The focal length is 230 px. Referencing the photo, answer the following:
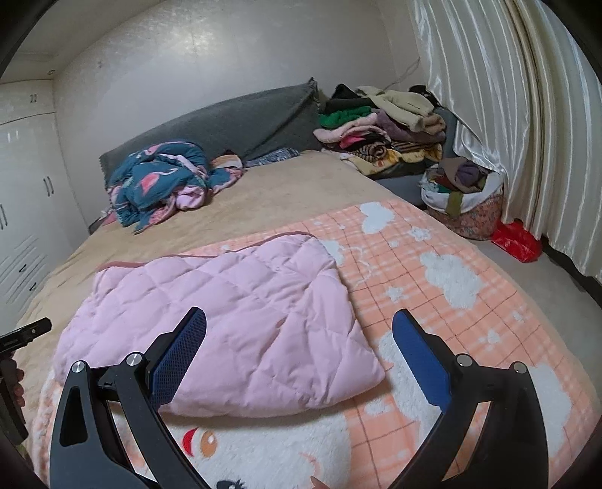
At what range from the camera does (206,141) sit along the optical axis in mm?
1679

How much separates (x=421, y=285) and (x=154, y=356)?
0.374 m

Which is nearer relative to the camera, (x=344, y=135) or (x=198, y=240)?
(x=198, y=240)

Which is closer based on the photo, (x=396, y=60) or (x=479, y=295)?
(x=479, y=295)

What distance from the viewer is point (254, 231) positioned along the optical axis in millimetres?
660

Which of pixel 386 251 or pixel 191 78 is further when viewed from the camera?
pixel 191 78

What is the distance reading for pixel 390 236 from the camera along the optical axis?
1.577 ft

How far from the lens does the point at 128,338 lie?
8.47 inches

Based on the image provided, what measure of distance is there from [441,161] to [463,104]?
1.612 feet

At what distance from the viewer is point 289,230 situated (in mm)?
617

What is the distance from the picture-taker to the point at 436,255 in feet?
1.270

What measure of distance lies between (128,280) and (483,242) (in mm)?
1574

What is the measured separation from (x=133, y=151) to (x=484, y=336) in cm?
245.5

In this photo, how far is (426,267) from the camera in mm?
370

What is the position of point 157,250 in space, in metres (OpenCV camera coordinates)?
(-0.499, 0.013, 0.693)

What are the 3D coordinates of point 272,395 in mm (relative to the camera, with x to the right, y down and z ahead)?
(-26, 140, 183)

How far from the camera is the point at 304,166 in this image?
1.262 metres
